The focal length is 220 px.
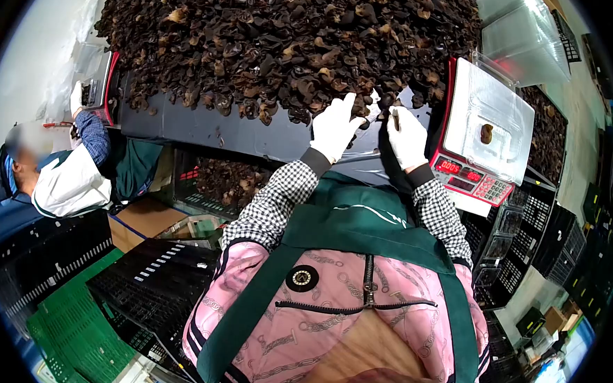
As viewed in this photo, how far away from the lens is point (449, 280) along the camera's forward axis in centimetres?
20.0

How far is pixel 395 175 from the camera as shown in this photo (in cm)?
50.4

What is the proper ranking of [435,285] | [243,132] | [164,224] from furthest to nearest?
[164,224]
[243,132]
[435,285]

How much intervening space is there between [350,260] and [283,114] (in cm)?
39.4

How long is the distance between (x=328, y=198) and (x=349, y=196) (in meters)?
0.04

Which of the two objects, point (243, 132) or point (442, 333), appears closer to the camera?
point (442, 333)

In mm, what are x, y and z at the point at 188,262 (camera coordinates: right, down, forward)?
(-502, 305, 779)

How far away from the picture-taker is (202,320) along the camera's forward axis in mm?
165

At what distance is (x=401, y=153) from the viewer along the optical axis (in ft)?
1.29

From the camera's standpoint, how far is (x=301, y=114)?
1.552 ft

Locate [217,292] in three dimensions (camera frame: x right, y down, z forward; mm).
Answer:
(-93, 106, 193)

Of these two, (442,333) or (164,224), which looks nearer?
(442,333)

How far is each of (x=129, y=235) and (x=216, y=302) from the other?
4.775 ft

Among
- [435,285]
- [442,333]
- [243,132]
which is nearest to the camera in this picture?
[442,333]

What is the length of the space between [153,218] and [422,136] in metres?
2.05

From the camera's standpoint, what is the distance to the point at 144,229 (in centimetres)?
152.3

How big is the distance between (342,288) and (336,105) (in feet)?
1.16

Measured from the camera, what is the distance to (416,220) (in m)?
0.43

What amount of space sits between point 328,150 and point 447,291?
33.1cm

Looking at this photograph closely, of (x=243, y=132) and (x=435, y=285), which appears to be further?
(x=243, y=132)

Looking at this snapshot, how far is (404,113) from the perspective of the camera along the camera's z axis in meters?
0.38

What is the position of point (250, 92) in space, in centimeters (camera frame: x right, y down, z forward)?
(-12.9, -23.3, 45.3)

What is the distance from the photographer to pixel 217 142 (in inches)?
21.51
